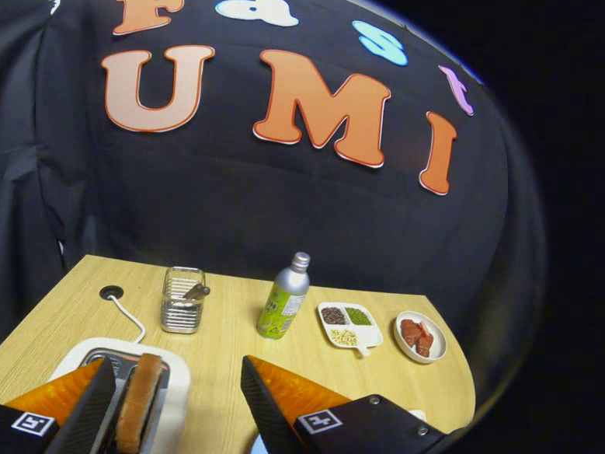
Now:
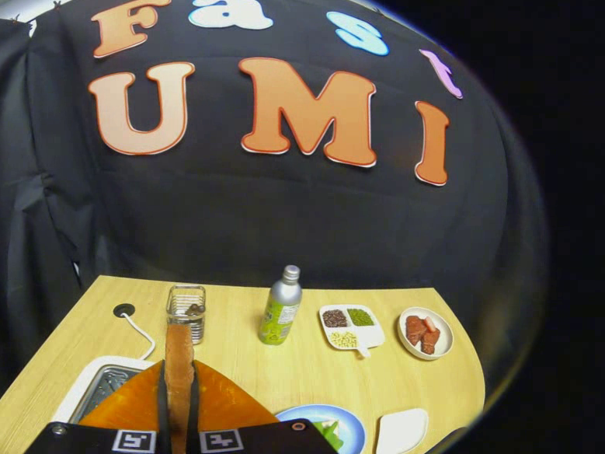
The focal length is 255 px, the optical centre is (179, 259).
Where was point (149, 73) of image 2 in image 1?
[167, 52]
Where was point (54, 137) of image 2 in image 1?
[57, 108]
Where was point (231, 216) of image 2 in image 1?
[232, 203]
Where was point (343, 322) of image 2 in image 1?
[342, 320]
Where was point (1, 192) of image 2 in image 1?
out of view
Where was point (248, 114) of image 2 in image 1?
[263, 102]
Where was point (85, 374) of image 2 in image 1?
[71, 356]
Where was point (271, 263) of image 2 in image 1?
[267, 256]
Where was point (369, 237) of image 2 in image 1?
[368, 237]
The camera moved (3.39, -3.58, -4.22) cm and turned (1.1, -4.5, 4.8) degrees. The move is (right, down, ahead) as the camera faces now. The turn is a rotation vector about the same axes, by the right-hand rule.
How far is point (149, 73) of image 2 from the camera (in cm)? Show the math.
Same point in image 1: (167, 52)
Lens distortion: too large to triangulate
Estimated depth ~ 50.4 cm
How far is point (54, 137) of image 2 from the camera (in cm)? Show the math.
Same point in image 1: (57, 108)
Lens distortion: too large to triangulate
Estimated depth ~ 67.5 cm
